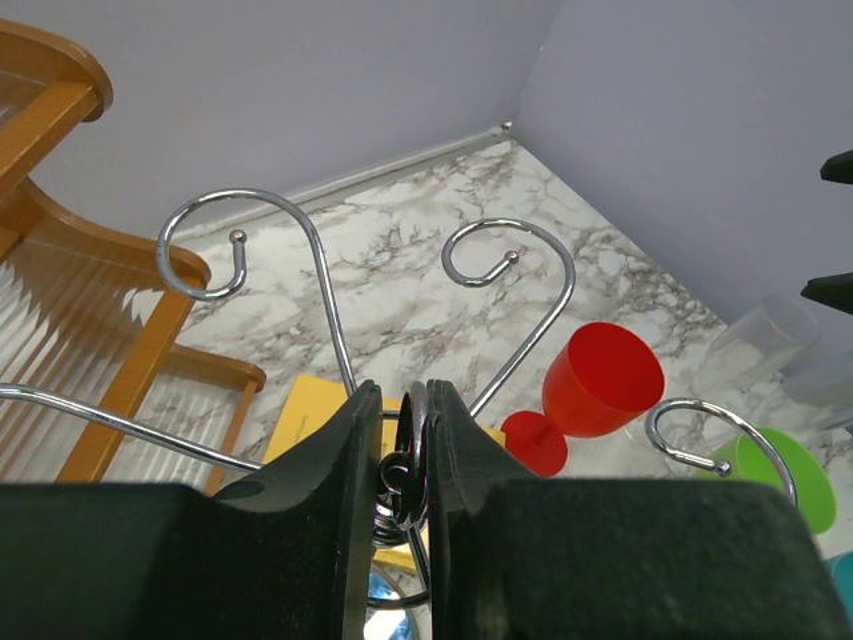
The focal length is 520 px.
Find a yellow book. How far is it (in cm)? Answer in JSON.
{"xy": [315, 399], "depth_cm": 49.7}
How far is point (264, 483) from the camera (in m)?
0.077
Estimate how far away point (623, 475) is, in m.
0.550
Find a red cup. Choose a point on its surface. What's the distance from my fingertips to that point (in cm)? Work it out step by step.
Where the fingertips would meet: pixel (406, 392), depth ≈ 14.9 cm
Red cup: pixel (605, 379), depth ≈ 45.7 cm
Ahead = object depth - fingertip depth = 45.7 - 14.9 = 30.8 cm
Right of the fingertips ≈ 16.0 cm
Down from the fingertips ≈ 2.7 cm
Distance = √(ahead² + right² + down²) = √(30.8² + 16.0² + 2.7²) = 34.8 cm
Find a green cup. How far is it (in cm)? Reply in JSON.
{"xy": [816, 496], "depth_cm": 39.6}
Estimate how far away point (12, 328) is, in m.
0.425
